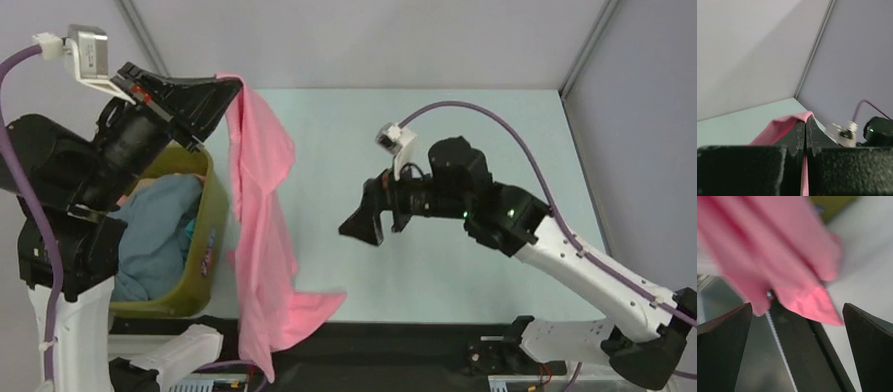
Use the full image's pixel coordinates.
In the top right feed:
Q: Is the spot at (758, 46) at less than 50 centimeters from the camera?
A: Nope
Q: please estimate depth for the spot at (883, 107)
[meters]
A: The camera is 0.815 meters from the spot at (883, 107).
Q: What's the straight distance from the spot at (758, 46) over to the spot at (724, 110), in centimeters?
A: Just about 39.4 centimeters.
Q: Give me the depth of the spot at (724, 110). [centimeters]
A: Depth: 88.6 centimeters.
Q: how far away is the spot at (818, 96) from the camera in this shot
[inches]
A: It's 44.0 inches away.
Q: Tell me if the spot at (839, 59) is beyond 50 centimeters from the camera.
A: Yep
